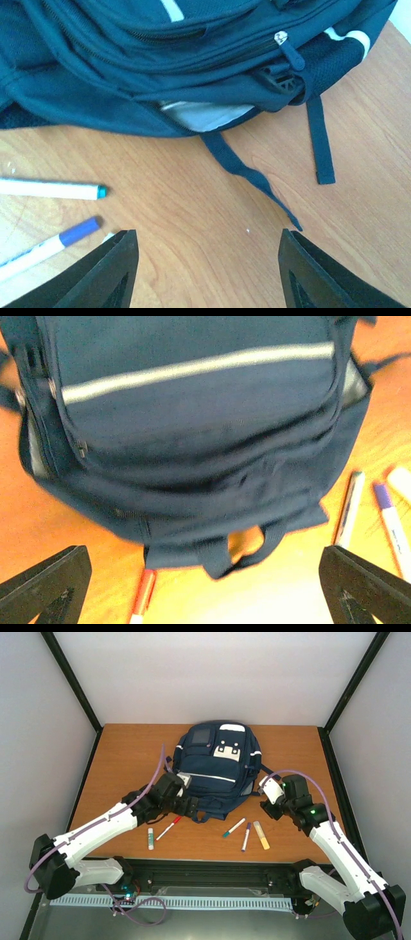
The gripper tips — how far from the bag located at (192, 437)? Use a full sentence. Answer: The bag located at (192, 437) is located 12.3 cm from the end effector's fingertips.
